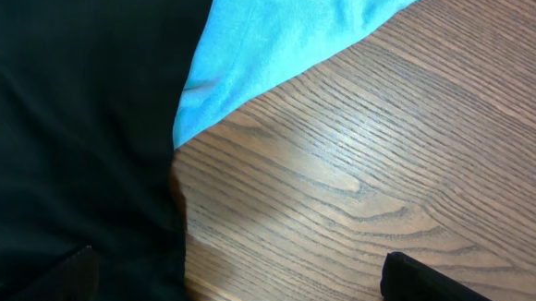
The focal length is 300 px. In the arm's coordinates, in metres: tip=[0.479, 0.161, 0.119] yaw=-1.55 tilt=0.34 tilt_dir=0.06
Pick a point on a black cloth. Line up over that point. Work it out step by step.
Black cloth: pixel (68, 58)
Going straight down, the gripper lands at: (242, 183)
Gap right in the image ≈ -0.112 m
Gap up in the image ≈ 0.083 m
Image right, in the arm's axes = (cos(yaw), sin(yaw)) = (cos(-1.55), sin(-1.55)) = (0.021, -1.000)
Image up, in the arm's axes = (-sin(yaw), cos(yaw)) = (1.000, 0.021)
Move = gap right × image right + gap up × image up = -0.112 × (0.021, -1.000) + 0.083 × (1.000, 0.021) = (0.081, 0.114) m
Goal = tip + move = (0.479, 0.161) + (0.081, 0.114) = (0.560, 0.275) m
Distance to move = √(0.081² + 0.114²) = 0.140 m
Lined up before moving (within 0.02 m)? 0.140 ≥ 0.02, so no
